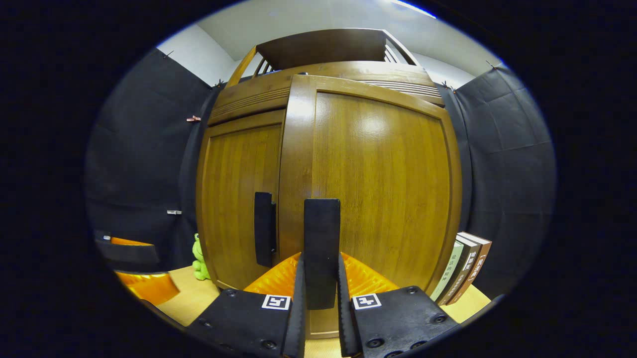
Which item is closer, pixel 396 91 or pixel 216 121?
pixel 396 91

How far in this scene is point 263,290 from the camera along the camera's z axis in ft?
0.247

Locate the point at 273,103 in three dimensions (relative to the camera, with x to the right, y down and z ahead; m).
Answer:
(-0.096, -0.190, 0.288)

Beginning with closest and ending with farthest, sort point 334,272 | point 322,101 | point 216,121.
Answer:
point 334,272 → point 322,101 → point 216,121

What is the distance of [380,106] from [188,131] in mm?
1133

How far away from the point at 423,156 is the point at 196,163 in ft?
3.594

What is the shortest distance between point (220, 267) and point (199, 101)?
119.9 cm

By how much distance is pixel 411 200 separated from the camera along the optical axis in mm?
189

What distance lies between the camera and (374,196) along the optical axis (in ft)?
0.610

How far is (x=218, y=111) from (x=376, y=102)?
1.282 feet

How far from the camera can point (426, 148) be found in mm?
192

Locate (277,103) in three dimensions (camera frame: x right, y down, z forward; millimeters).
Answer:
(-86, -187, 285)

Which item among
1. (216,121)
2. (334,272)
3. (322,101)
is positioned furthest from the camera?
(216,121)

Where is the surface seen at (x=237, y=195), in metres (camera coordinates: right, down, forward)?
(-0.165, 0.028, 0.291)

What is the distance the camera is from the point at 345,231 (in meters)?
0.181

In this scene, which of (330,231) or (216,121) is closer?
(330,231)

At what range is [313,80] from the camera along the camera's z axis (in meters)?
0.179

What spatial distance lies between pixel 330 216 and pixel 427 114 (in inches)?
9.33

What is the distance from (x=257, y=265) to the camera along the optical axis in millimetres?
273

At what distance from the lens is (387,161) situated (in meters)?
0.188

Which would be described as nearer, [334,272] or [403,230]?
[334,272]

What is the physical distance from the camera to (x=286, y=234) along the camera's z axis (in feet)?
0.547

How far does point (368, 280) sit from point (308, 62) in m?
0.919
